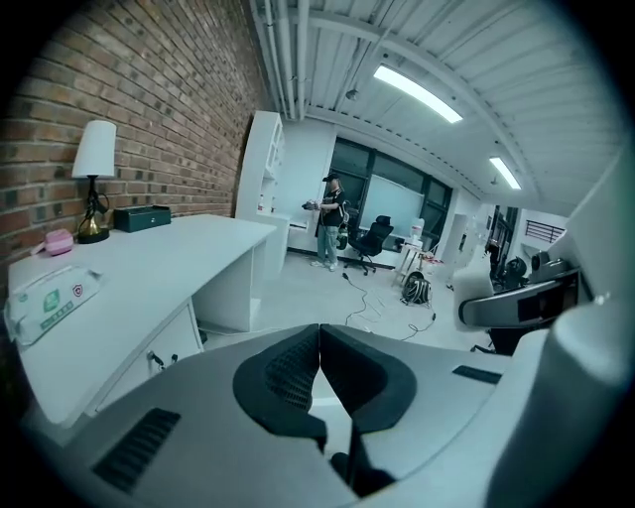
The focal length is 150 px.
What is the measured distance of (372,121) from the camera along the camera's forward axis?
2539 mm

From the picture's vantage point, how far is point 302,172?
2.84 m

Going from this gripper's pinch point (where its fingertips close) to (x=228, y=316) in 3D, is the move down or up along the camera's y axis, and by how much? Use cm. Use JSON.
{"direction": "down", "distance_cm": 43.9}

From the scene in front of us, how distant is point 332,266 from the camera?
2760 mm

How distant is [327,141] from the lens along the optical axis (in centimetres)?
274.8

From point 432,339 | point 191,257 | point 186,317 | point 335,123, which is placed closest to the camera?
point 186,317

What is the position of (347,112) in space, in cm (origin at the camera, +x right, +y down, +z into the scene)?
(62.0, -288.4, 245.2)

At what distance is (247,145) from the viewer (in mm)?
1462

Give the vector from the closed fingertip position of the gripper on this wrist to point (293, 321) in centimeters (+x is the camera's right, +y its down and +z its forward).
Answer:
(-23.3, 59.5, 118.4)

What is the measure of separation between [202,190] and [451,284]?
5.25 m

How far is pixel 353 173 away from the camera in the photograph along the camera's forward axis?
127.02 inches

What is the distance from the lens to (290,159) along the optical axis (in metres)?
2.73

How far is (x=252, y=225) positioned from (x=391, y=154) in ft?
12.58

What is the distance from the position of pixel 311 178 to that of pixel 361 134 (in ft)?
5.01

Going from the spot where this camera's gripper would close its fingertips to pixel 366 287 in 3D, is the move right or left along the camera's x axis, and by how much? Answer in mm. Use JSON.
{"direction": "right", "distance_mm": 778}

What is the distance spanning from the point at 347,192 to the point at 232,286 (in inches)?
124.53

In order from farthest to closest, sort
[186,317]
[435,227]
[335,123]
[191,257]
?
[435,227] → [335,123] → [191,257] → [186,317]

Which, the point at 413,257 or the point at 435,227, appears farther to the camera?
the point at 435,227

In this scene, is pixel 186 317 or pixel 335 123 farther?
pixel 335 123

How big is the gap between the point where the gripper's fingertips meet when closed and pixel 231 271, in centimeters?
97.0

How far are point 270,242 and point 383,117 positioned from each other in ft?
10.59

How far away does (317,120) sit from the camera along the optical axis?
2.58 metres

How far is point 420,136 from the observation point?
243.6cm

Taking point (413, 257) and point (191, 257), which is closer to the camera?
point (191, 257)

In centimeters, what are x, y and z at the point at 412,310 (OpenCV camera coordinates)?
(134.5, 84.2, 187.0)

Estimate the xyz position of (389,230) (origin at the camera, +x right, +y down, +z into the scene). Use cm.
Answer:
(146.7, -42.2, 291.2)

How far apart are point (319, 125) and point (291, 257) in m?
2.83
